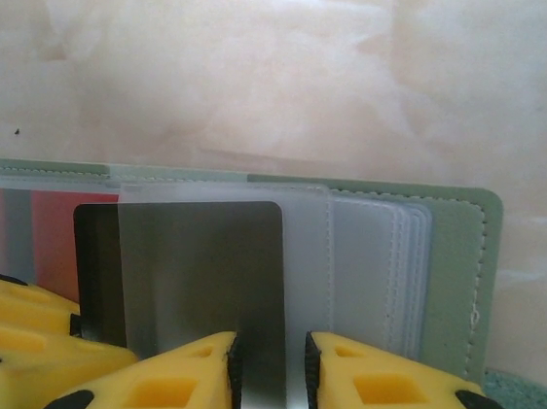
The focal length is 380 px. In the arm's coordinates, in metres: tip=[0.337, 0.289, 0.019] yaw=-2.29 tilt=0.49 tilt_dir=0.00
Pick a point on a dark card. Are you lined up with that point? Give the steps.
Dark card: at (205, 261)
Going straight down, the gripper lands at: (275, 350)
Error right in the picture ≈ -0.018 m
Error up in the picture ≈ 0.021 m
Picture right, in the arm's axes = (cos(yaw), sin(yaw)) = (cos(-2.29), sin(-2.29)) = (-0.659, -0.752)
Picture up, in the arm's axes = (-sin(yaw), cos(yaw)) = (0.752, -0.659)
Move = error right * picture right + error up * picture up = -0.018 * (-0.659, -0.752) + 0.021 * (0.752, -0.659) = (0.028, 0.000) m
Target = tip + move = (0.337, 0.289) + (0.028, 0.000) = (0.365, 0.289) m
Distance to move = sqrt(0.028^2 + 0.000^2) = 0.028 m
Lined up (within 0.02 m)? 0.028 >= 0.02, so no
